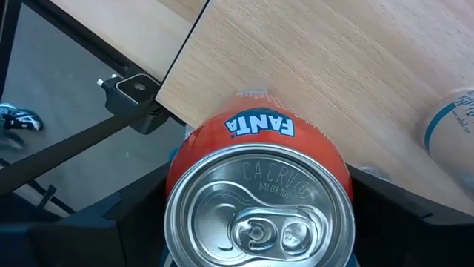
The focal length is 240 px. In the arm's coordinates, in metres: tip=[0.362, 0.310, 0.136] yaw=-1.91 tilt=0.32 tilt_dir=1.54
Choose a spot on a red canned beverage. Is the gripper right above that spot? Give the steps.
Red canned beverage: at (259, 193)
Where the gripper would land: (258, 175)
Offset right in the picture ~ 0.007 m
Offset up in the picture ~ 0.017 m (as if seen from straight overhead; perspective puts the point's pixel below the landing spot)
Picture right, in the arm's axes = (cos(yaw), sin(yaw)) = (cos(-1.91), sin(-1.91)) = (-0.333, -0.943)
Picture up, in the arm's axes = (-sin(yaw), cos(yaw)) = (0.943, -0.333)
Move = offset right * picture right + offset up * picture up = 0.007 * (-0.333, -0.943) + 0.017 * (0.943, -0.333) = (0.014, -0.012) m
New position = tip + move = (0.362, 0.310) + (0.014, -0.012) = (0.376, 0.298) m
Length of the move = sqrt(0.014**2 + (-0.012)**2) = 0.018 m
Lined up (within 0.02 m)? 0.018 < 0.02, so yes
